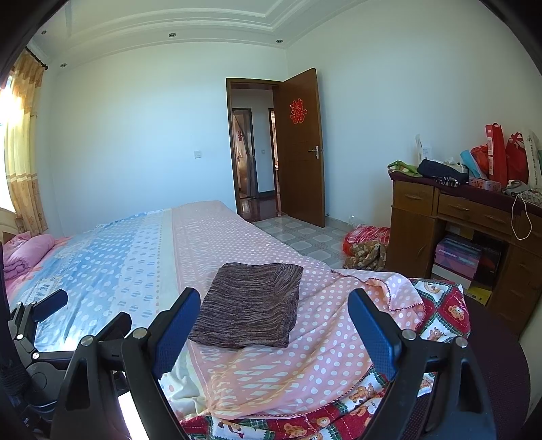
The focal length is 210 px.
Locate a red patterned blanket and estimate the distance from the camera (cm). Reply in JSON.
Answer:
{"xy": [437, 321], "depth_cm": 29.5}

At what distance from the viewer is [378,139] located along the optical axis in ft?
5.271

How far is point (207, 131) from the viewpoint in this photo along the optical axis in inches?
88.95

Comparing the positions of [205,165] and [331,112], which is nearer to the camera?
[331,112]

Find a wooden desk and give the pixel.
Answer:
[454,216]

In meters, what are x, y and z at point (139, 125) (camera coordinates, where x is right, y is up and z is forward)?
(-1.567, 1.265, 1.830)

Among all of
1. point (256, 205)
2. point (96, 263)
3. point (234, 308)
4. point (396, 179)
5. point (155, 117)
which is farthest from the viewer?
point (256, 205)

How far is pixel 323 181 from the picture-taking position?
2353 millimetres

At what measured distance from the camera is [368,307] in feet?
0.323

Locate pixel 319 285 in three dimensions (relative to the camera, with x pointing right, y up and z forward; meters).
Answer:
(0.116, -0.130, 0.501)

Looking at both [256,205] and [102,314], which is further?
[256,205]

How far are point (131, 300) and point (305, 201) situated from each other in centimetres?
250.2

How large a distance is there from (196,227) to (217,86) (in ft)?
7.156

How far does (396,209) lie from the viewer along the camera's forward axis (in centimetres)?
112.2

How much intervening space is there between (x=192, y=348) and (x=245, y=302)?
0.152 m

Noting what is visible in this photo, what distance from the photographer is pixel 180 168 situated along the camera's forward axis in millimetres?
2231

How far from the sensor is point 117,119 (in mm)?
1666

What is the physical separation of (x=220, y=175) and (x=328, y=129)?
1.424 m

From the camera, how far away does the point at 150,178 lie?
2083 mm

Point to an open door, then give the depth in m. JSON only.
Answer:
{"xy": [301, 149], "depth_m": 2.512}
